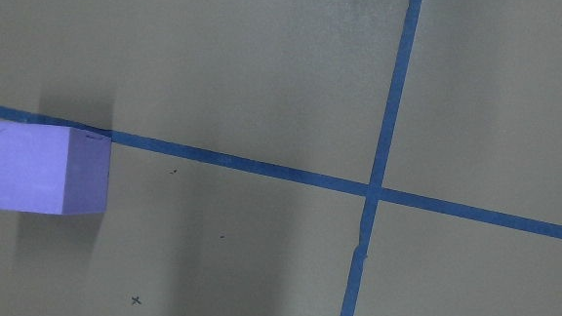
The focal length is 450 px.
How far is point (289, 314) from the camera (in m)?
0.355
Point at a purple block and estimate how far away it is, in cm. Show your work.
Position in the image: (53, 165)
Opposite edges: (49, 212), (56, 126)
Span in pixels = sqrt((56 - 49)^2 + (212 - 126)^2) = 86 px
Real span: about 5.8 cm
Distance from the camera = focal length * real span / span in pixels = 450 * 5.8 / 86 = 30.3 cm
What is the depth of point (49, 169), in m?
0.301
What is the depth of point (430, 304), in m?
0.352
